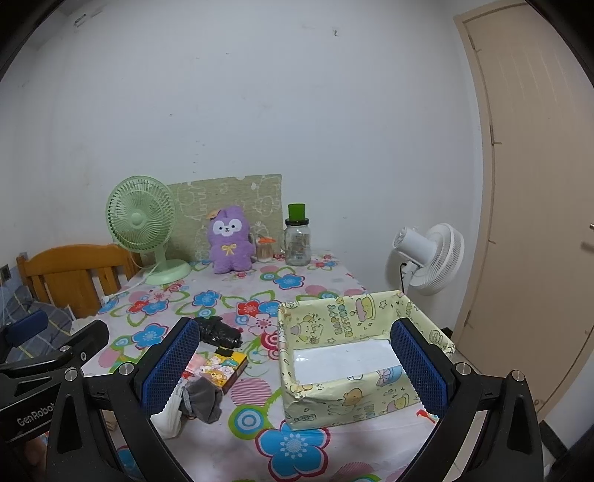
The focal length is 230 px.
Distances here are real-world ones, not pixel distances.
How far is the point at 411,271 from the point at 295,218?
0.488 m

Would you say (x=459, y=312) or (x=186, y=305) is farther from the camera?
(x=459, y=312)

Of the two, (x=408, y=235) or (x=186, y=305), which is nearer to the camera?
(x=186, y=305)

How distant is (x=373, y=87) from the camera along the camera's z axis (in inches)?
26.99

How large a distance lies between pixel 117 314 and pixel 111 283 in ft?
1.345

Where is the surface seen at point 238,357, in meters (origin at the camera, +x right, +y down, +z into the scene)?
(-0.086, 0.158, 0.316)

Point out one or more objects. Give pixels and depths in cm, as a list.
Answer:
- yellow cartoon-print box (334,322): 33.5 cm

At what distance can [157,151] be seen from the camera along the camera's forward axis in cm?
64.4

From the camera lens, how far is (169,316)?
45.1cm

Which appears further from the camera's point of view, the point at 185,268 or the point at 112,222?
the point at 185,268

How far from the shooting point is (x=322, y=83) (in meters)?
0.661

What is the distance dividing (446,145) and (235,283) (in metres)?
1.069

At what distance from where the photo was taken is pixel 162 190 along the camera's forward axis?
1.692ft

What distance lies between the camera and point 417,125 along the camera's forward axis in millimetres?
761

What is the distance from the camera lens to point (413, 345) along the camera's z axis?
8.3 centimetres

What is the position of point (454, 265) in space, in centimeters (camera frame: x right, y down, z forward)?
(54.4, 3.9, 64.1)

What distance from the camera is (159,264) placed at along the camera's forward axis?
640 millimetres

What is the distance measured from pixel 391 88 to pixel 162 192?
92.3 cm
